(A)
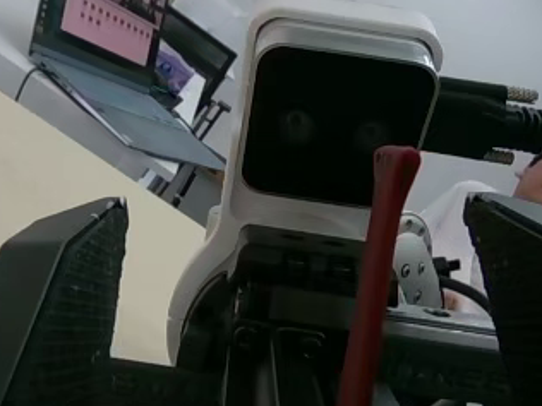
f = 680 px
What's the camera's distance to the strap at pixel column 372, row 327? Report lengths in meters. 0.093 metres
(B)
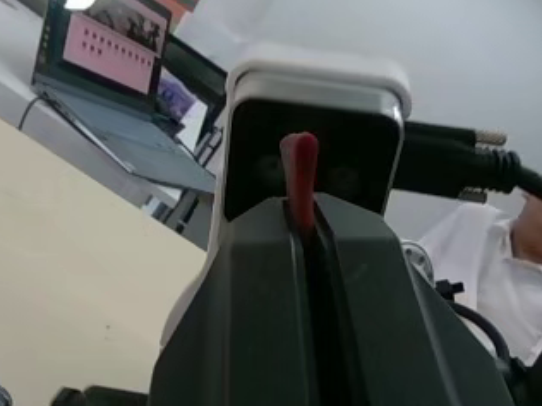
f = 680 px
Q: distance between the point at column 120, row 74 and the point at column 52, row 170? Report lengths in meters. 0.600 metres
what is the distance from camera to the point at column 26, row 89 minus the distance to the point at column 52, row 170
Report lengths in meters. 0.340 metres
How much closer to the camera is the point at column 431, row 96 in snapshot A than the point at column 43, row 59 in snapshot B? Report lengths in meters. 0.864 metres
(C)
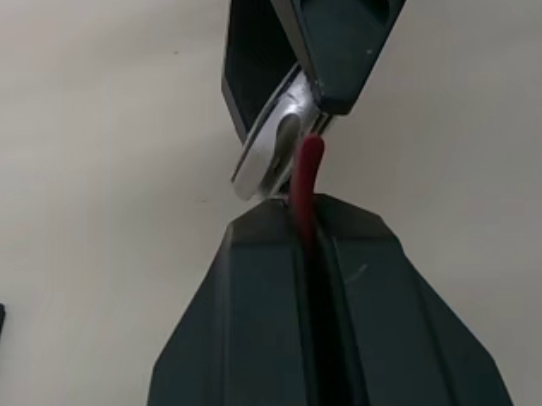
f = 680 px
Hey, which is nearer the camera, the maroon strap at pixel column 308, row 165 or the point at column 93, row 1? the maroon strap at pixel column 308, row 165
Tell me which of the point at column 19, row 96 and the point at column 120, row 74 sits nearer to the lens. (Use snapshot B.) the point at column 19, row 96
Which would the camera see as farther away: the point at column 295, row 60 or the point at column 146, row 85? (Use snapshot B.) the point at column 146, row 85
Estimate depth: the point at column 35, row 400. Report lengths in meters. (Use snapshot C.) 0.212 metres
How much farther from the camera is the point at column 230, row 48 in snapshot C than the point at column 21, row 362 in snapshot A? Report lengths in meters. 0.101 metres
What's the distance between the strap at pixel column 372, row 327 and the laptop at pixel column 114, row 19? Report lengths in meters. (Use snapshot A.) 1.123 metres
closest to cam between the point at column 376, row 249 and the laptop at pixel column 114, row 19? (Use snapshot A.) the point at column 376, row 249
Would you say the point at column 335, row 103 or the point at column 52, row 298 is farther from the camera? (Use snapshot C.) the point at column 52, row 298
